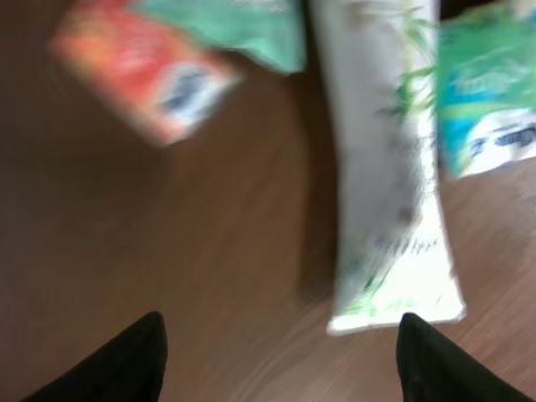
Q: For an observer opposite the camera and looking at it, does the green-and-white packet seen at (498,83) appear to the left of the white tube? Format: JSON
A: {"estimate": "yes"}
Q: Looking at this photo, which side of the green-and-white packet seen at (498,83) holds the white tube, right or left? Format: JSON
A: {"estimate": "left"}
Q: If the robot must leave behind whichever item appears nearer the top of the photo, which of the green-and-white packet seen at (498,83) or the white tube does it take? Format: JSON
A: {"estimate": "the white tube"}
